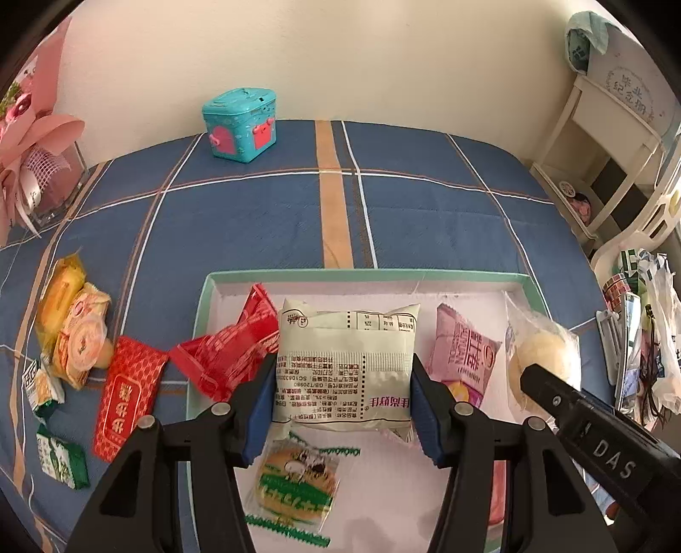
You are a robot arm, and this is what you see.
Of the cream snack packet at <345, 362> and the red packet at <230, 353>, the one with the larger depth is the red packet.
The camera is separated from the pink packet at <464, 357> by 152 mm.
Along the camera's viewing axis, the green-printed biscuit packet at <296, 477> is 125 mm out.
The depth of the teal box at <238, 123> is 239 mm.
From the viewpoint of this photo, the spot at pixel <410, 216> is 263 mm away.
